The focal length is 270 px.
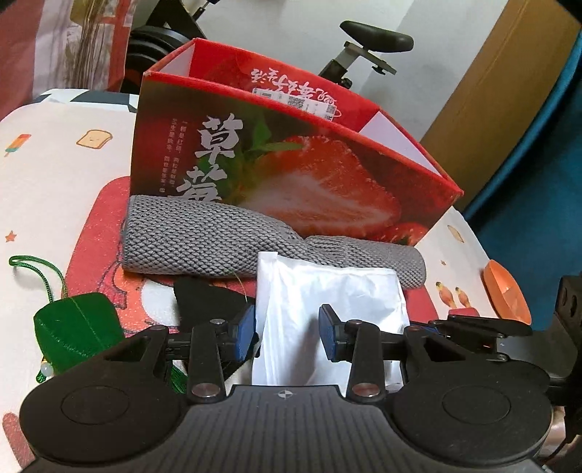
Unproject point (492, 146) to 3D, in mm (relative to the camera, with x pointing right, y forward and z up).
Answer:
(658, 642, 318)

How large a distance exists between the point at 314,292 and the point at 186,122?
0.140m

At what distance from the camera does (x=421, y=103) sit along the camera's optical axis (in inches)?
28.12

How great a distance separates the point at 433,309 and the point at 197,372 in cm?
32.2

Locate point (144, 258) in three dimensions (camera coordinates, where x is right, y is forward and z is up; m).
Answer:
(-0.098, 0.166, -0.009)

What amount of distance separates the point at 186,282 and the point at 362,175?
16.0 cm

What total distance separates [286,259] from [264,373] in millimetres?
74

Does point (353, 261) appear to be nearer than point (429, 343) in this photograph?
No

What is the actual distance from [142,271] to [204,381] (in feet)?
0.453

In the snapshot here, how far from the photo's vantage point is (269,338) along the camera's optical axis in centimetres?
15.3

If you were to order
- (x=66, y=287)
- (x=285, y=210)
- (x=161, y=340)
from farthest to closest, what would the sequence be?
(x=285, y=210), (x=66, y=287), (x=161, y=340)

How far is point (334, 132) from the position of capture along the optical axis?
0.582 feet

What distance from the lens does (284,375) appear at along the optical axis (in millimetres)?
148

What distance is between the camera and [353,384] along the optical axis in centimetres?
6.3

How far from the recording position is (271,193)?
8.31 inches

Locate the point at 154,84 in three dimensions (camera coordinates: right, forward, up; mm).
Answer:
(-82, 130, 99)

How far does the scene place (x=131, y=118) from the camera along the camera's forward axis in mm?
312

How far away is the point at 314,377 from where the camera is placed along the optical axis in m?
0.153

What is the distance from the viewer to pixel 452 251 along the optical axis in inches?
17.27

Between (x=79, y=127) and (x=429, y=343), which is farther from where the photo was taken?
(x=79, y=127)

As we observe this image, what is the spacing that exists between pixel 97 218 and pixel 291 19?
1097 millimetres

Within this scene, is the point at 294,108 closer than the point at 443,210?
Yes

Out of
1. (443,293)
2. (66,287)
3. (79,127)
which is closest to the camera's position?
(66,287)
